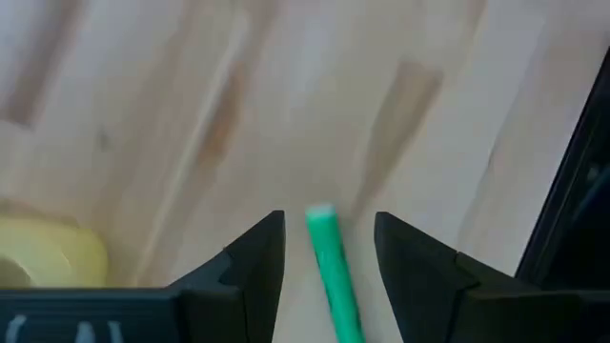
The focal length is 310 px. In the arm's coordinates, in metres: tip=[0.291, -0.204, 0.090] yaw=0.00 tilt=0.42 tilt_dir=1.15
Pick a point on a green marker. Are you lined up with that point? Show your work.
Green marker: pixel (322, 223)
Going straight down, the gripper lands at: (299, 209)
Gap right in the image ≈ 0.012 m
Gap up in the image ≈ -0.007 m
Image right, in the arm's axes = (cos(yaw), sin(yaw)) = (cos(0.00), sin(0.00)) = (1.000, 0.000)
Image up, in the arm's axes = (-sin(yaw), cos(yaw)) = (0.000, 1.000)
Move = gap right × image right + gap up × image up = 0.012 × (1.000, 0.000) + (-0.007) × (0.000, 1.000) = (0.012, -0.007) m
Goal = tip + move = (0.291, -0.204) + (0.012, -0.007) = (0.303, -0.211) m
Length of the move = √(0.012² + (-0.007)²) = 0.014 m
Lined up (within 0.02 m)? 0.014 < 0.02, so yes
